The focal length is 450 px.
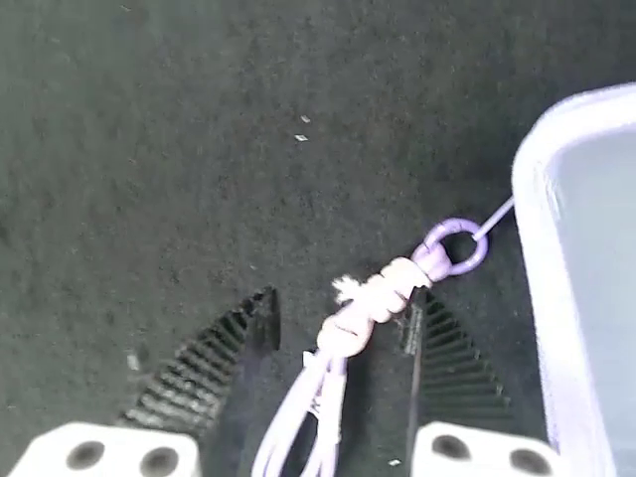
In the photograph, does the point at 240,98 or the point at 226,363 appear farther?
the point at 240,98

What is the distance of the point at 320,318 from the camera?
19.5cm

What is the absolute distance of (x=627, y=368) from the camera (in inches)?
6.30

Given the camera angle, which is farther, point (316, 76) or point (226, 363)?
point (316, 76)

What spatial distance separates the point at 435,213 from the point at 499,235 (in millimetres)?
24

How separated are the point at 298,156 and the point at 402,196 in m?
0.045

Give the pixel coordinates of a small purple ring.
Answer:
[452,246]

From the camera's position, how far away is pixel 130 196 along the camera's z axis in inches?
8.44

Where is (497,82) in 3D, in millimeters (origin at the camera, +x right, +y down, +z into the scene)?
(62, -51, 152)

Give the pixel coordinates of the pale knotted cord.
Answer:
(372, 299)

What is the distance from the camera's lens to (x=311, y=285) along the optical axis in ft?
0.630

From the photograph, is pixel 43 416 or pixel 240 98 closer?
pixel 240 98

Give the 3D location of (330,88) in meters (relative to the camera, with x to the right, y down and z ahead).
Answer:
(0.007, -0.056, 0.172)

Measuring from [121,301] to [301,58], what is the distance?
0.491ft

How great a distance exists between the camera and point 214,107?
0.190m

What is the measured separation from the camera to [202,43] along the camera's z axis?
18.6 cm

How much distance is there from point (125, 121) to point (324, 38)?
10.0cm

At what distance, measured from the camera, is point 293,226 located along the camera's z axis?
189 mm

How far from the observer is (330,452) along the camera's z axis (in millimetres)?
206
